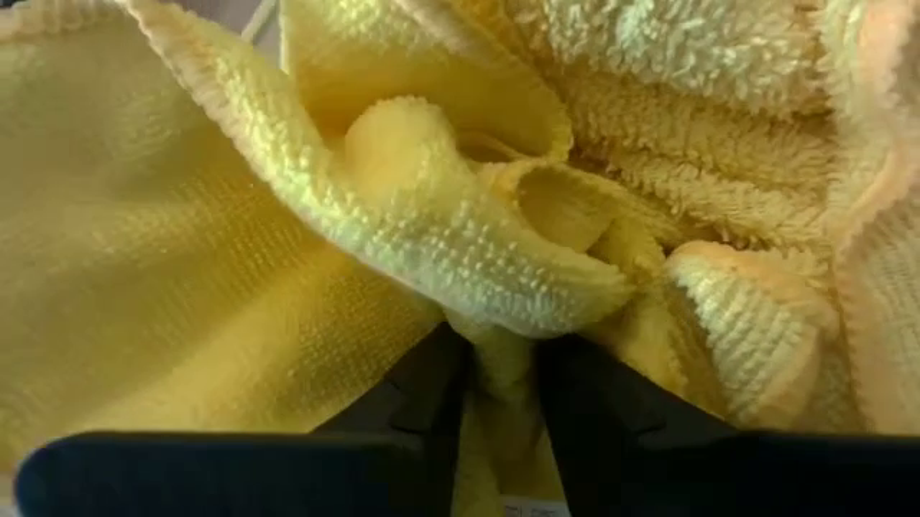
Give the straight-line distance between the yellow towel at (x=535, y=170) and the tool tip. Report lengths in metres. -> Close to 0.043 metres.
